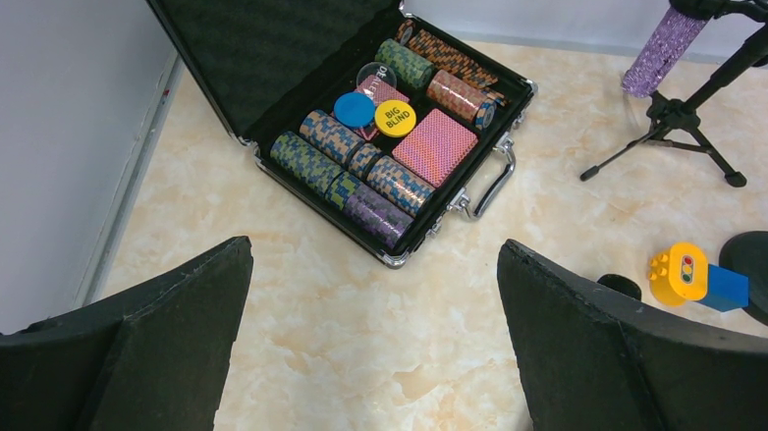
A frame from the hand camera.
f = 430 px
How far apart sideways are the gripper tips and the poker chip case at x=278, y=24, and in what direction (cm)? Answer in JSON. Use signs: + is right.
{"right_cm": -10}
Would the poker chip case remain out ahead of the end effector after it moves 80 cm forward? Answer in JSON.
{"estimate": false}
